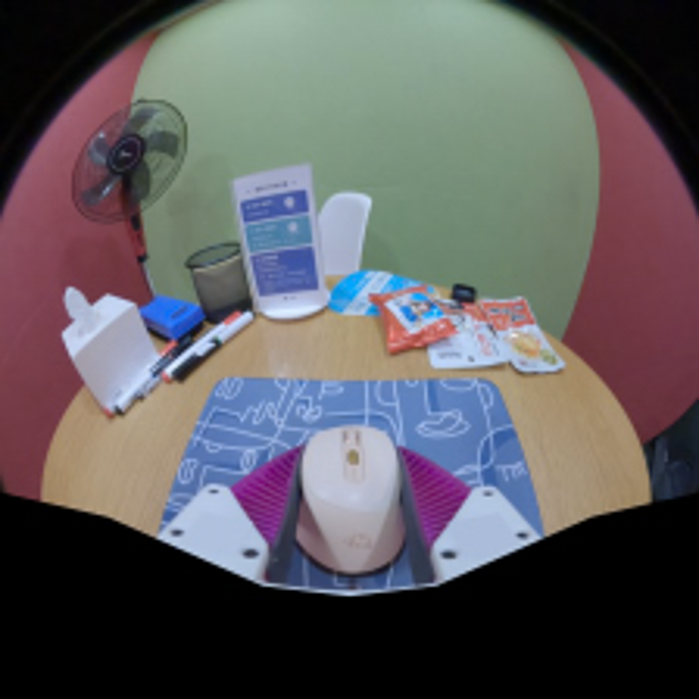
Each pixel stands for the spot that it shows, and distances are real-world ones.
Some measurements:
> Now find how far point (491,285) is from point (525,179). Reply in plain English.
The actual distance between point (525,179) and point (491,285) is close to 560 mm.
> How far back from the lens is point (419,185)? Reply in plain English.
As far as I can tell, point (419,185) is 912 mm from the camera.
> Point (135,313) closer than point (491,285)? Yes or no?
yes
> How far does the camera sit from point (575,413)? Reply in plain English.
Looking through the camera, point (575,413) is about 218 mm away.
